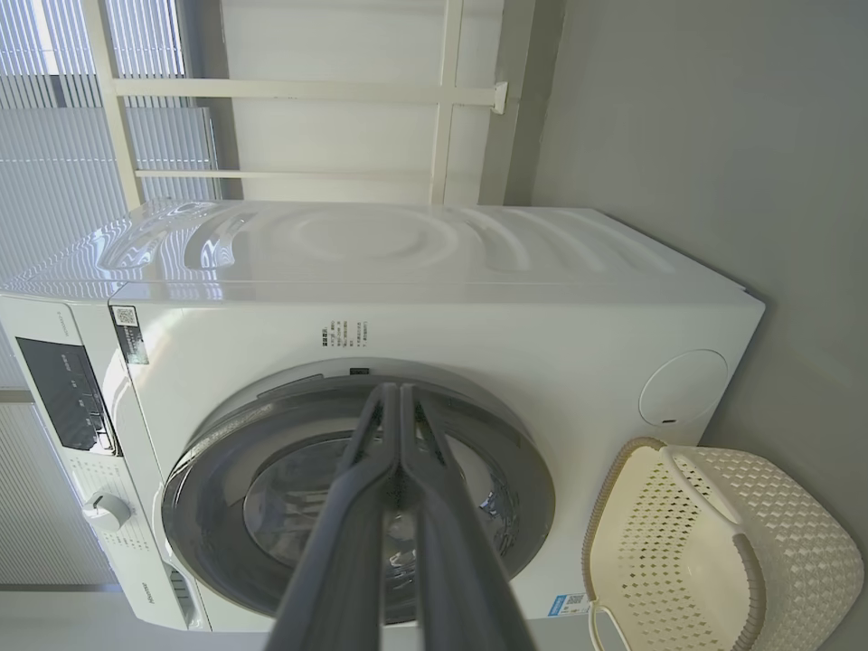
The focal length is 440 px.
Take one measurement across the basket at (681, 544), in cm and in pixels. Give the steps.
True span: about 28.5 cm
Edges: (584, 544), (854, 544)
Span in the image = 854 - 584 = 270 px
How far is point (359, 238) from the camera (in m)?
0.574
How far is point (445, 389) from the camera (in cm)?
43.8
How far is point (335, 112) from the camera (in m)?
1.081
